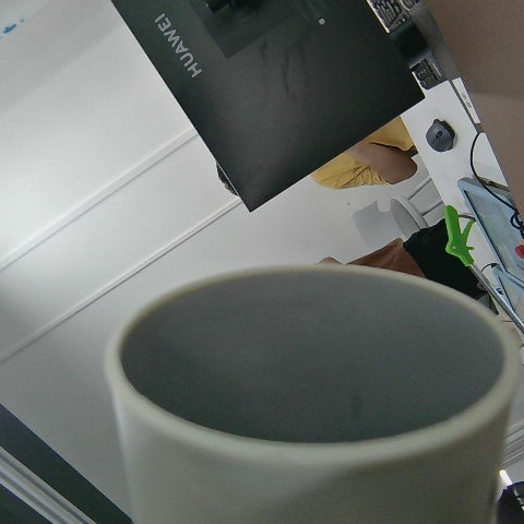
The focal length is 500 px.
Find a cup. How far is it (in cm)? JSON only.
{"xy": [317, 383], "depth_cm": 14.9}
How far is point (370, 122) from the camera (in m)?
0.76
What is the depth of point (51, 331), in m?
2.83
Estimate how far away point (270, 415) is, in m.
0.15
